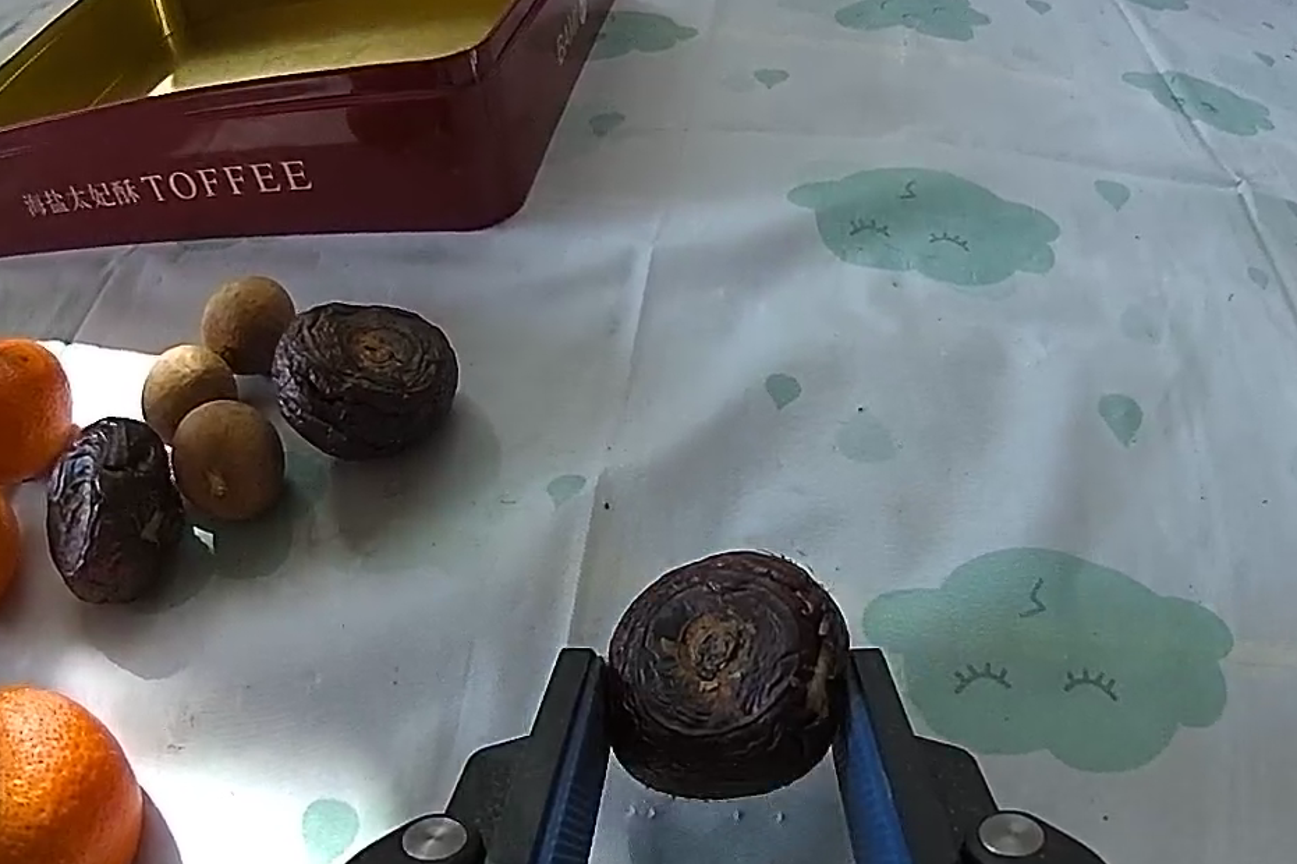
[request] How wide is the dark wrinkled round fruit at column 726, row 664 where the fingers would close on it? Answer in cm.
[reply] It measures about 3.2 centimeters.
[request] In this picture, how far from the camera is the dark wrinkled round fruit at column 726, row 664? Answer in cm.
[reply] 11.2 centimeters or so.
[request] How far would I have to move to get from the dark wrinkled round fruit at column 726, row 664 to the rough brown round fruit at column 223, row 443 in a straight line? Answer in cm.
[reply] About 11.1 centimeters.
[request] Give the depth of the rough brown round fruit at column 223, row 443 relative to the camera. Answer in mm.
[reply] Close to 150 millimeters.
